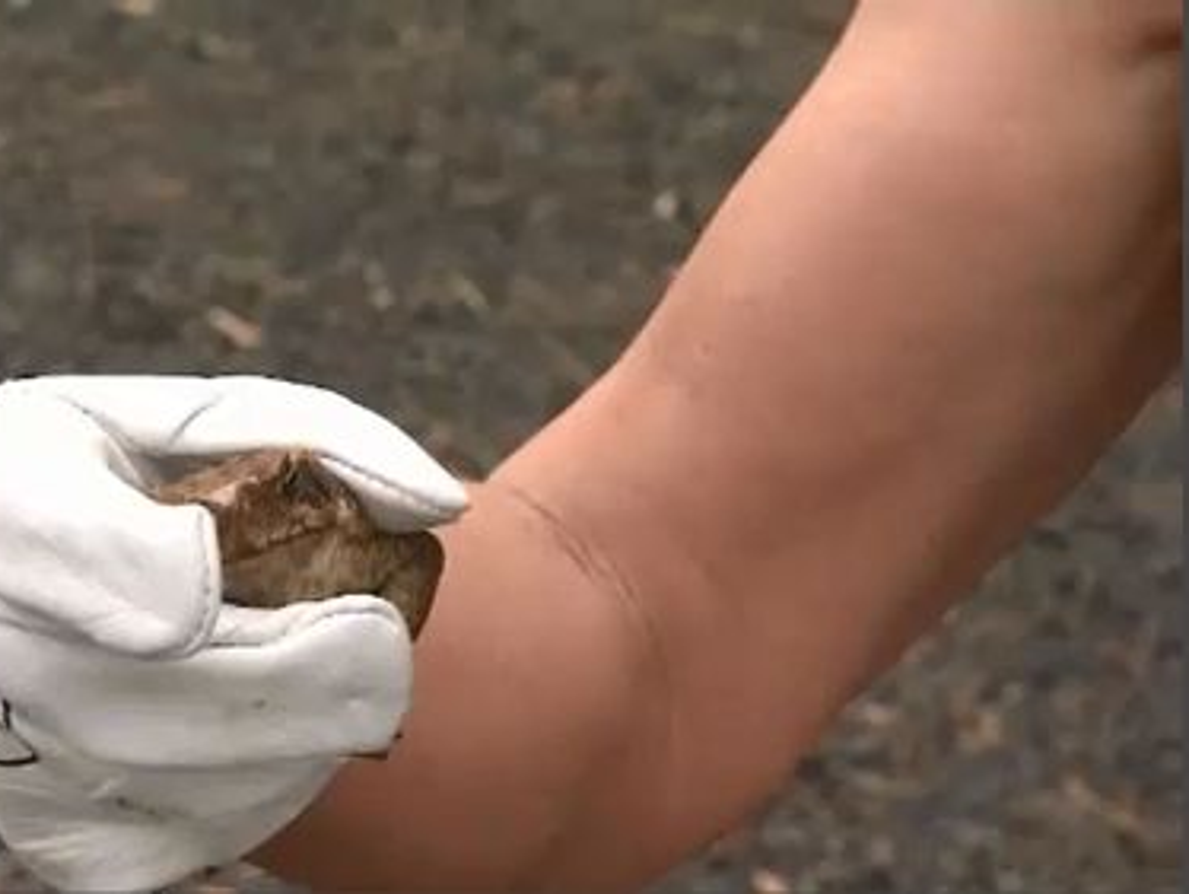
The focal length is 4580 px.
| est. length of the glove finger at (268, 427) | 8.8 centimeters |
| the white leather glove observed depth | 81.9 centimeters |
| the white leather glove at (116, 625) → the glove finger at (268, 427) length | 6.2 centimeters |
